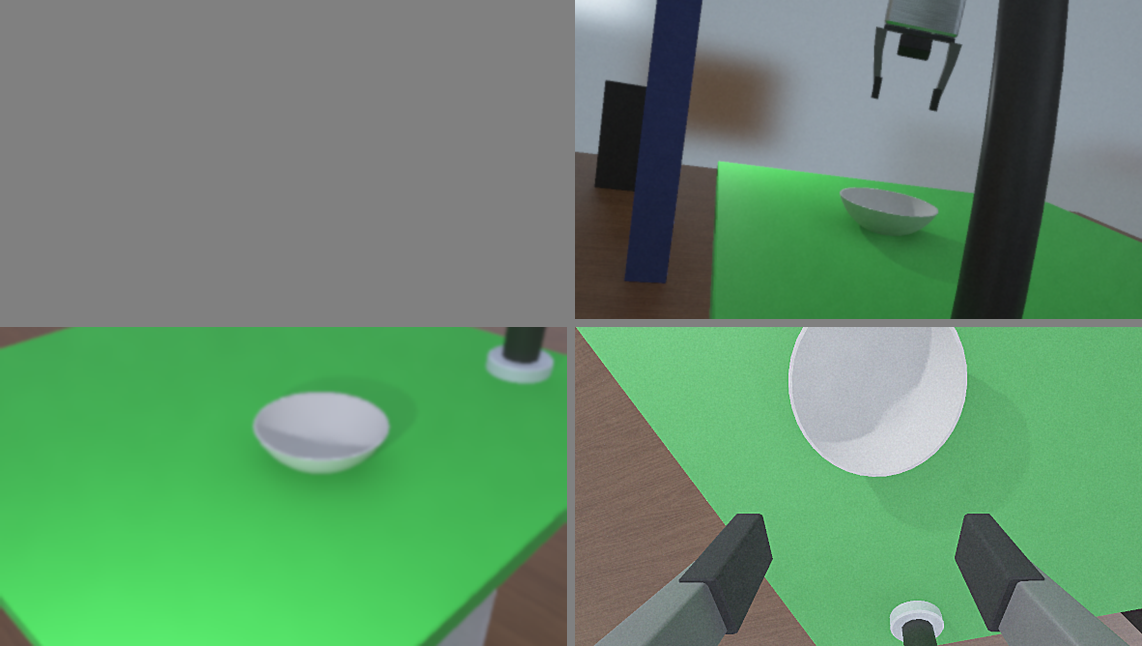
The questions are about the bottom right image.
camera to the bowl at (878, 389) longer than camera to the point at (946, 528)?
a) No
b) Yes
a)

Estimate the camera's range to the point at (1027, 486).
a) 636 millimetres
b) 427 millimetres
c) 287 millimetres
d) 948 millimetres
c)

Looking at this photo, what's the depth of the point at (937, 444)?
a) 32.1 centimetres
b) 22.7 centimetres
b)

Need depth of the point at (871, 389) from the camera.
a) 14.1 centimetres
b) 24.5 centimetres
b)

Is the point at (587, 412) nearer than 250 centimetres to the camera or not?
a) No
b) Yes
b)

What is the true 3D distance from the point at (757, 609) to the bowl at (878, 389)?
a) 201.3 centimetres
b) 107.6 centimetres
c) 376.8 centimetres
a)

